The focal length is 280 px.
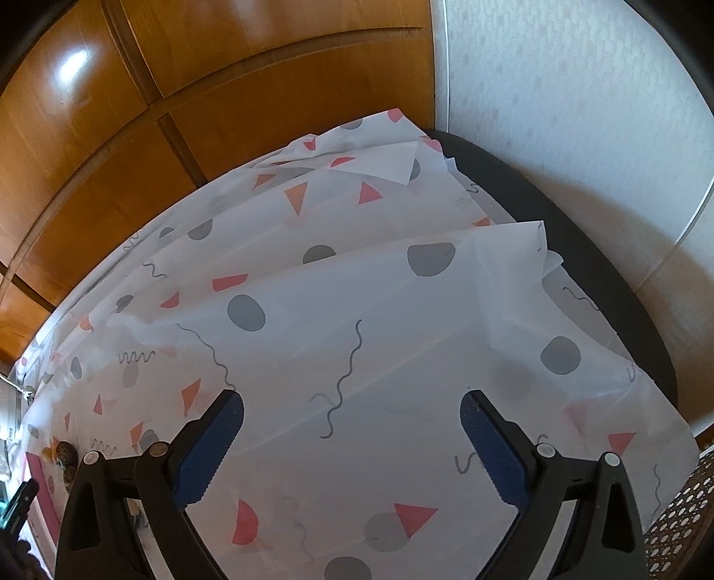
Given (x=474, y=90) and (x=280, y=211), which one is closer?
(x=280, y=211)

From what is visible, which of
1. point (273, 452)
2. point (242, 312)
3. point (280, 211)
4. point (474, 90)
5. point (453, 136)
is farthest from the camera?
point (453, 136)

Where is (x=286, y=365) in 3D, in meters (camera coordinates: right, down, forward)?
(-0.048, 0.040, 0.199)

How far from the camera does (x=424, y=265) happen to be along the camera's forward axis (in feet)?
0.550

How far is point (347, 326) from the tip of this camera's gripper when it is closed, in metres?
0.067

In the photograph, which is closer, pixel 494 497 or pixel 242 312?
pixel 494 497

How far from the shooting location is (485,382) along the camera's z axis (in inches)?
6.69

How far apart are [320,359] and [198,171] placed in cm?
30.8

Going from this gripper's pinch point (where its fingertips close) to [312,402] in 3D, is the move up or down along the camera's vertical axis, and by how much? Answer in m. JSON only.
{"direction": "down", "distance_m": 0.027}

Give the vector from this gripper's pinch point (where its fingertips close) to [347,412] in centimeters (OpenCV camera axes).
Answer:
(-0.4, 3.1, 4.7)

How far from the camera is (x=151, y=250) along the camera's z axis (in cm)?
29.0

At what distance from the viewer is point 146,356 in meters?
0.228

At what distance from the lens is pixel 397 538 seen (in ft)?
0.429

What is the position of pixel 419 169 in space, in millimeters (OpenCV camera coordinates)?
(75, -155, 265)

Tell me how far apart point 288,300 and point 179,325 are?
0.376 feet

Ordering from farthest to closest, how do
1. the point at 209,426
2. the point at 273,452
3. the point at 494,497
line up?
1. the point at 273,452
2. the point at 494,497
3. the point at 209,426

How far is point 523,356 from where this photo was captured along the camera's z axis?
15.9 cm

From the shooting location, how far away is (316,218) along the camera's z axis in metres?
0.259

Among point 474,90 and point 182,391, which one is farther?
point 474,90

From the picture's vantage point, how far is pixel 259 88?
244 mm

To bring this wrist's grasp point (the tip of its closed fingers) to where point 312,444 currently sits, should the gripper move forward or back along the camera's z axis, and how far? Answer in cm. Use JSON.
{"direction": "forward", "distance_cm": 4.1}

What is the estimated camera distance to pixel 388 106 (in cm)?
33.4

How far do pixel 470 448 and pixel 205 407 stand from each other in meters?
0.203

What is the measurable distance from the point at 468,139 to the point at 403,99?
12.4 cm

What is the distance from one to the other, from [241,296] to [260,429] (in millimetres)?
99

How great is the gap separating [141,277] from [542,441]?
0.403m

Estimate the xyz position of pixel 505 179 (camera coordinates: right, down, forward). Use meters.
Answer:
(0.194, -0.166, 0.277)
